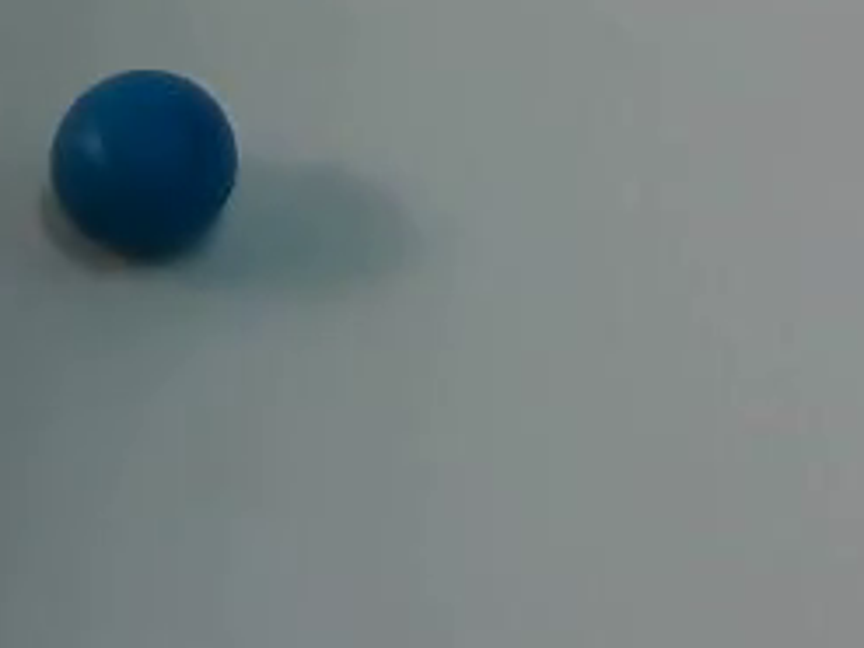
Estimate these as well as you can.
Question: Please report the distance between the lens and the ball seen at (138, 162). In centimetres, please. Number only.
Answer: 48.9

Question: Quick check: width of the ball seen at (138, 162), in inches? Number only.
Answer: 1.7

